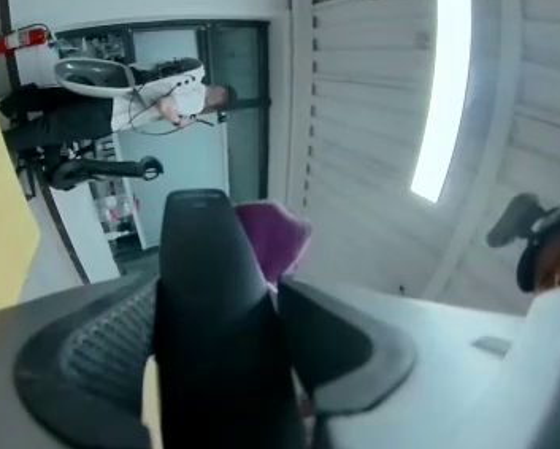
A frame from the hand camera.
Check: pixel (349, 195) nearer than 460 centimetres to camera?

Yep

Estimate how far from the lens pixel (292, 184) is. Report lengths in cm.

Roughly 304.7 centimetres.

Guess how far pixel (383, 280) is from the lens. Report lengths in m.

I'd estimate 2.498 metres.

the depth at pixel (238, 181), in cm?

Roughly 309.9 centimetres from the viewpoint.

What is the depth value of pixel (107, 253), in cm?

About 235.3 centimetres from the camera.

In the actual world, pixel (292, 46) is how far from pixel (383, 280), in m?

~2.556 metres

